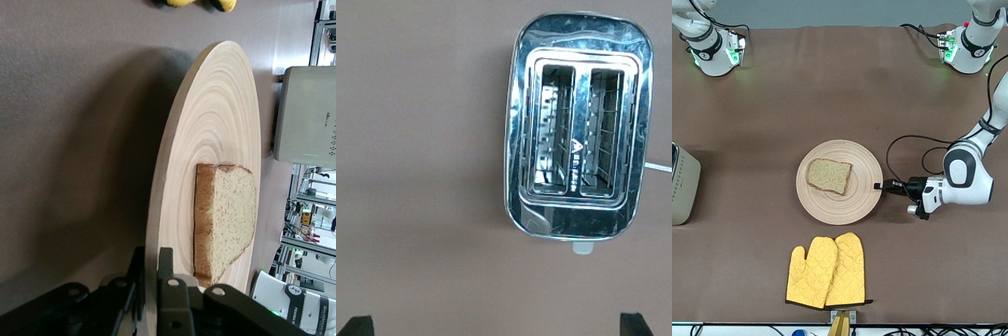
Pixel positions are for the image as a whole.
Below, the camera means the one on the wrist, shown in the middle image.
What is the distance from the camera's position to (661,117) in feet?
2.02

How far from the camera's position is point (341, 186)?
65.4 centimetres

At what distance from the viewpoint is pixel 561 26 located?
0.43 m

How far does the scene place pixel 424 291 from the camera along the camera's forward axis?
0.67m

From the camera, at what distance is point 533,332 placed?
0.67 metres

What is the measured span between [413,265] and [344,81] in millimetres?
301

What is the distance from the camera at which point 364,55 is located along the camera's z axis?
625 mm

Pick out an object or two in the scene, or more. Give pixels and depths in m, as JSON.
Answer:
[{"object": "toaster", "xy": [578, 138], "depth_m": 0.450}]

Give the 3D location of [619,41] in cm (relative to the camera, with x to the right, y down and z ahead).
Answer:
(12.2, -13.3, 43.2)

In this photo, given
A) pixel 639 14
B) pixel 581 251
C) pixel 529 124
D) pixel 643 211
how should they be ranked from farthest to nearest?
pixel 643 211 → pixel 639 14 → pixel 581 251 → pixel 529 124

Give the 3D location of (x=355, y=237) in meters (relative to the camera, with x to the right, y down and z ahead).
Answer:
(-0.231, 0.109, 0.664)

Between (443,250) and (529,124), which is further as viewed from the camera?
(443,250)

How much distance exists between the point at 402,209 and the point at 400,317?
0.18 metres

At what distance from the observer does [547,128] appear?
0.51m

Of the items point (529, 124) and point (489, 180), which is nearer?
point (529, 124)

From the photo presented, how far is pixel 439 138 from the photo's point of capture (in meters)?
0.64

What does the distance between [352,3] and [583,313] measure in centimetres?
59.1

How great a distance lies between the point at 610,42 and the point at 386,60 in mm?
345
